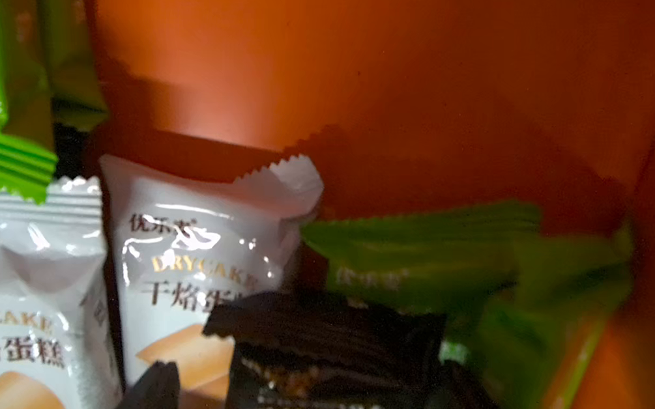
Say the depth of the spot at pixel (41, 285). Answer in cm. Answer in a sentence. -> The estimated depth of the spot at pixel (41, 285) from the camera is 9.4 centimetres.
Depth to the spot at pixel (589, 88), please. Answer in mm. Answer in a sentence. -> The spot at pixel (589, 88) appears at a camera distance of 100 millimetres.
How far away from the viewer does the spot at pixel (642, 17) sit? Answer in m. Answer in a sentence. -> In camera coordinates, the spot at pixel (642, 17) has a depth of 0.093 metres.
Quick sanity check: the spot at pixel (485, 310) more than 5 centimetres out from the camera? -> Yes
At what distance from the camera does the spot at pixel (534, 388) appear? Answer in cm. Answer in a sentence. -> In camera coordinates, the spot at pixel (534, 388) has a depth of 9.7 centimetres.
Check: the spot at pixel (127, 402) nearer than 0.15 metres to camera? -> Yes
